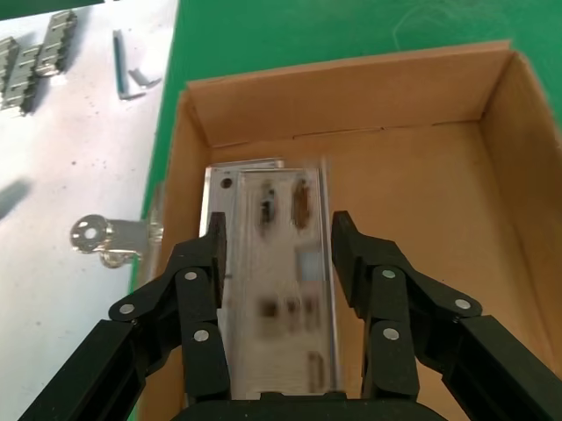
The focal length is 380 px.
- Checking: how far is the cardboard box at (407, 175) from my camera right now?
- 22.7 centimetres.
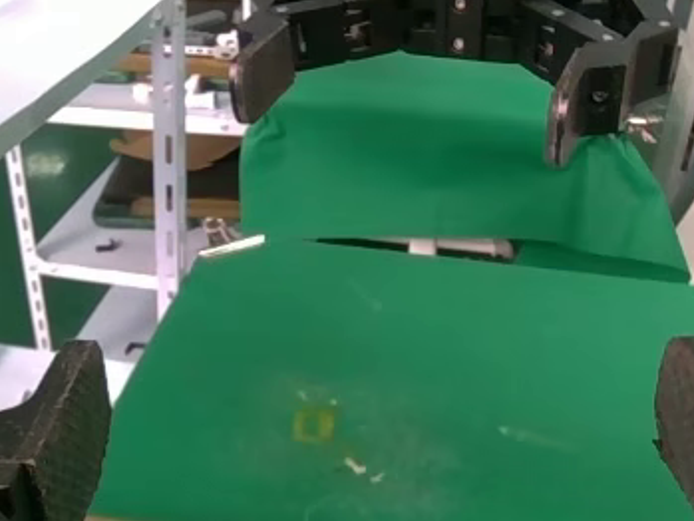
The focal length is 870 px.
- Checking: how far is pixel (213, 233) from my camera right now?
- 159.3 centimetres.
